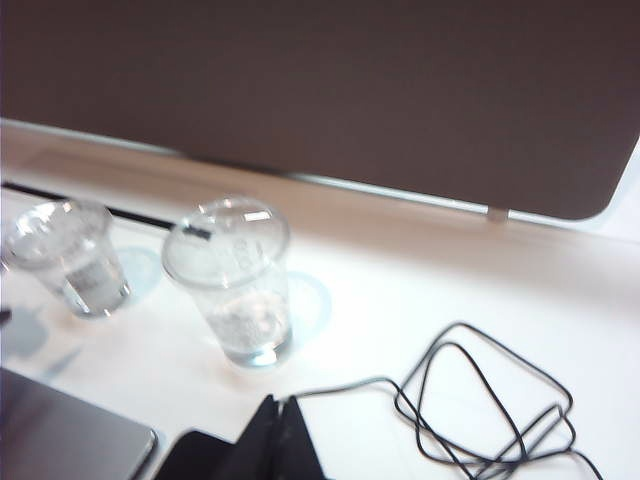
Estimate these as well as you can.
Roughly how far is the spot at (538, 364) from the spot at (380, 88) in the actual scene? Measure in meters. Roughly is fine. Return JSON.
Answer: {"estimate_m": 0.30}
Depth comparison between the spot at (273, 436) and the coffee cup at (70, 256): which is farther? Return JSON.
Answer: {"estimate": "coffee cup at (70, 256)"}
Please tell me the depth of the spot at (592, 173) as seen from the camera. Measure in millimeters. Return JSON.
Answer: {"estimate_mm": 436}
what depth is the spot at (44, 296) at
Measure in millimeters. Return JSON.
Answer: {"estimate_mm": 511}
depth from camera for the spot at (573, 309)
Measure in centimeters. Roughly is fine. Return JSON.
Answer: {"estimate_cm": 44}
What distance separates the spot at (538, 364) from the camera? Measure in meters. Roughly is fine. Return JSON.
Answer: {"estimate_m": 0.40}
